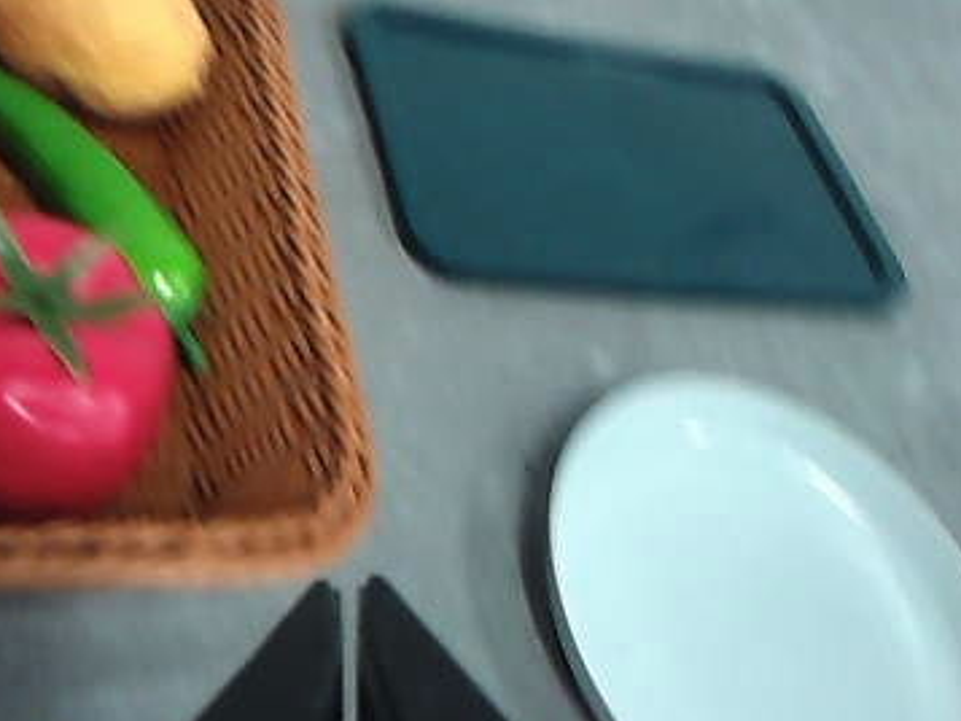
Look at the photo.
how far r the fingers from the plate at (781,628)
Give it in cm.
About 35.3 centimetres
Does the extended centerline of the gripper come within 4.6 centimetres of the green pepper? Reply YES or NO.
NO
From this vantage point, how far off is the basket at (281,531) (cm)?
About 30.7 centimetres
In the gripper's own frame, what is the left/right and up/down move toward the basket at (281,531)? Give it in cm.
1.9 centimetres left / 8.6 centimetres down
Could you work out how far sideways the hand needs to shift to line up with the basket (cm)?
1.9 centimetres left
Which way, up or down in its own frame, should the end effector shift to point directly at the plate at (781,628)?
Down
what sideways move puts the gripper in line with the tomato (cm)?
8.0 centimetres left
